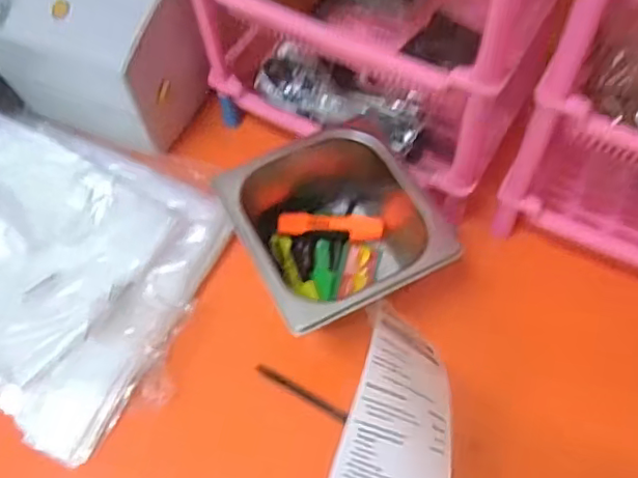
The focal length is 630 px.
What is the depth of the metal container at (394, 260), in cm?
59.8
